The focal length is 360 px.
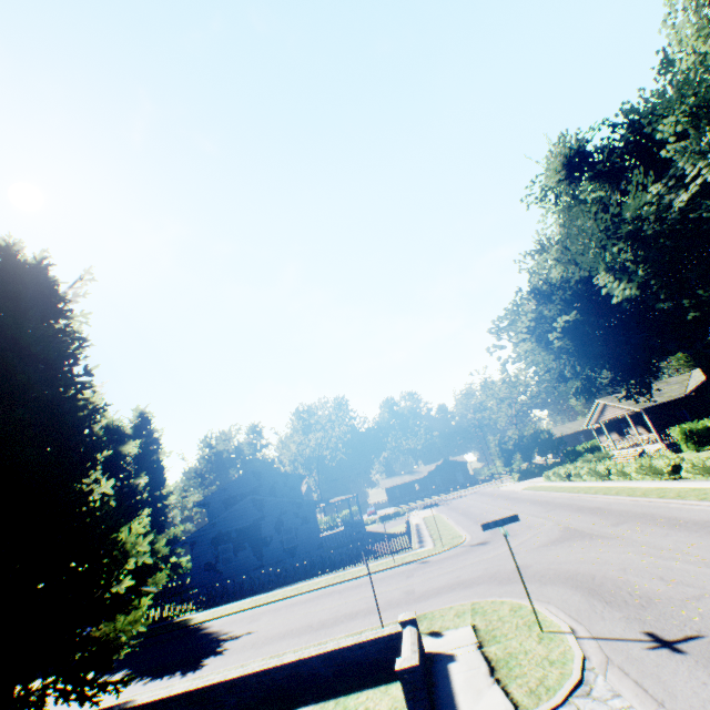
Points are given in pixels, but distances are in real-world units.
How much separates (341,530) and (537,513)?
27.0m

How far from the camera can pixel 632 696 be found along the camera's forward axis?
5.69 m

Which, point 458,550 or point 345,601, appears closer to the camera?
point 345,601

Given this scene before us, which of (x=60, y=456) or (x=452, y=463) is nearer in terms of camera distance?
(x=60, y=456)

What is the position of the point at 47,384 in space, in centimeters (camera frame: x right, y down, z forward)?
(-931, 89, 1073)

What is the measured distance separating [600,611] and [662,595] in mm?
1501

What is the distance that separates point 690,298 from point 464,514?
24.3m

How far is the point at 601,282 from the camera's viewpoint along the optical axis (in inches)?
696

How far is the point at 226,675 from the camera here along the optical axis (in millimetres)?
9203

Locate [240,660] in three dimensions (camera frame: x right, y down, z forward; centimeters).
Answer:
(-406, 1080, 1255)

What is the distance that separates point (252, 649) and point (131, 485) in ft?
65.7

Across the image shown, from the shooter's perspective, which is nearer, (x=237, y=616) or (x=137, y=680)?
(x=137, y=680)

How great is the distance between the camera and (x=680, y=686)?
5605 millimetres

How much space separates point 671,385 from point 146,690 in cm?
4708

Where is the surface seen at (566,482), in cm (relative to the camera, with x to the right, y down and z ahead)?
(2024, 1217, 3400)

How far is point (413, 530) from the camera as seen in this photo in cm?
3153

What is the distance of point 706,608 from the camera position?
7473 millimetres

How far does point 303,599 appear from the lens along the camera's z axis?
18703mm

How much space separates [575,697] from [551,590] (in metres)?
5.21

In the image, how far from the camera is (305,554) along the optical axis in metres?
29.5

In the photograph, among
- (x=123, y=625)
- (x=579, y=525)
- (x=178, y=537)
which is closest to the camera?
(x=123, y=625)

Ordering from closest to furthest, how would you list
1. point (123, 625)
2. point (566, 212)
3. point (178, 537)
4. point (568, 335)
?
point (123, 625) < point (568, 335) < point (566, 212) < point (178, 537)

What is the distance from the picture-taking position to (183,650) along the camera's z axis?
15789mm
